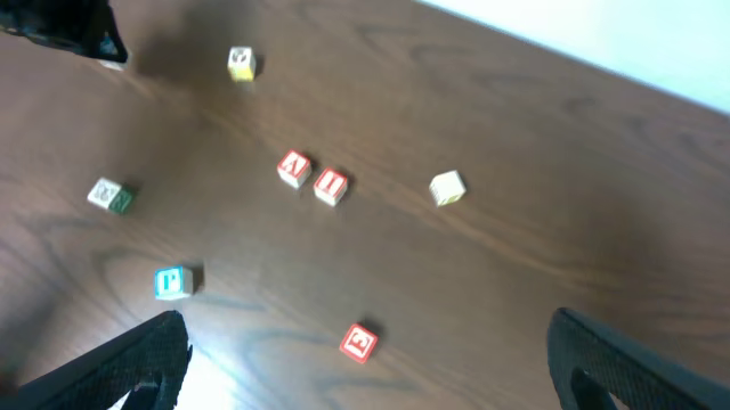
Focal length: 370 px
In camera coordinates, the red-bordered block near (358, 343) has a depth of 39.0 cm.
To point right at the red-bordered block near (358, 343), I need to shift 0.5 cm left and 22.6 cm down.
